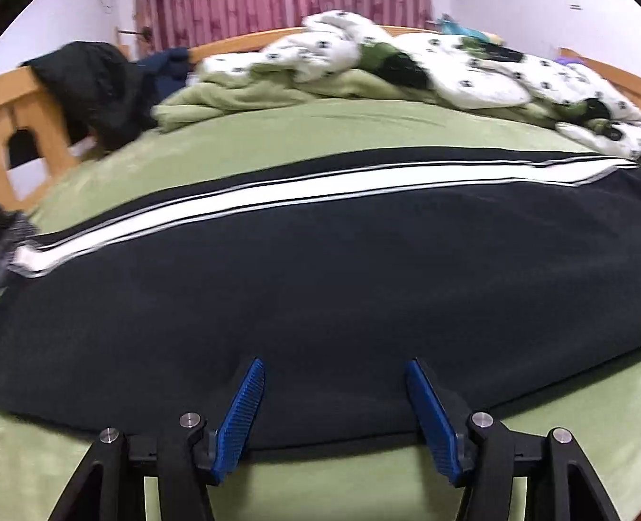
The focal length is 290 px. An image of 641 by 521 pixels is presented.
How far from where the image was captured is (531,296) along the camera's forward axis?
13.1cm

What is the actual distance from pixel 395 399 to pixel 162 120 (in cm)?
87.7

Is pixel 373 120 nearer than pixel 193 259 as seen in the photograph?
No

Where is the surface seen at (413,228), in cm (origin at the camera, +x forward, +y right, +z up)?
(18.2, 6.0, 2.1)

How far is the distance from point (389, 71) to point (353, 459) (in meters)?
0.795

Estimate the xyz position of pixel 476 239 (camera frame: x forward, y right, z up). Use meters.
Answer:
(0.170, 0.100, 0.015)

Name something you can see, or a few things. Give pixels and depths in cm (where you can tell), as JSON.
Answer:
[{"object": "green bed cover", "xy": [386, 120], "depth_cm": 47.3}, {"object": "dark jacket", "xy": [92, 86]}]

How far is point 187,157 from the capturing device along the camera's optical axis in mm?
420

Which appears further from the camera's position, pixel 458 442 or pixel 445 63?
pixel 445 63

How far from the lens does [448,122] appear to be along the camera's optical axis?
1.535ft

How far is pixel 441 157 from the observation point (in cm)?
26.9

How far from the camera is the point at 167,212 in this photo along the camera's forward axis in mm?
229

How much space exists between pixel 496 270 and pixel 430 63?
2.375 ft

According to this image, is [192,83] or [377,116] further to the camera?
[192,83]

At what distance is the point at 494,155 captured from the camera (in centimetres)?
28.4

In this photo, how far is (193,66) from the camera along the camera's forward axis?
2.651 ft

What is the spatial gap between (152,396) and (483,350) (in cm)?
15.9

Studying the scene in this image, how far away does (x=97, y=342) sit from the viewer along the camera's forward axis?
13.4 centimetres
